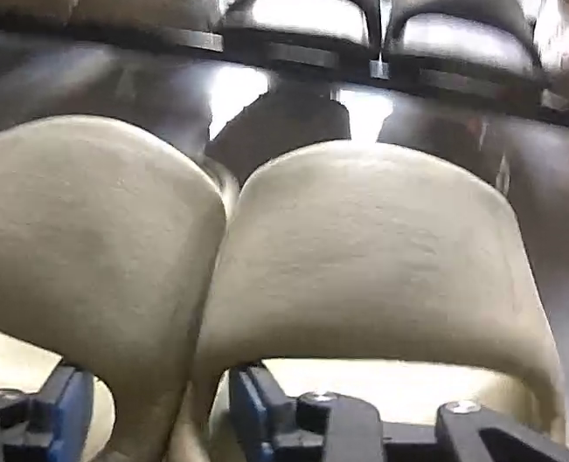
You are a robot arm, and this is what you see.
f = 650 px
Give me the depth of the surface at <381, 28>. In cm, please.
Answer: 40.3
The surface at <79, 320> is how far from the camera, in cm?
Answer: 12.1
Which sits closer to the camera, the surface at <382, 203> or the surface at <562, 178>, in this frame?
Answer: surface at <382, 203>
How far back from the lens is the surface at <121, 333>, in cm?
Answer: 12.5
How far does the surface at <13, 79> lie from the point of view of this shot, in cm?
Answer: 44.0
Please tell me the depth of the surface at <567, 288> as seen from the camera. In cm, please.
Answer: 31.1
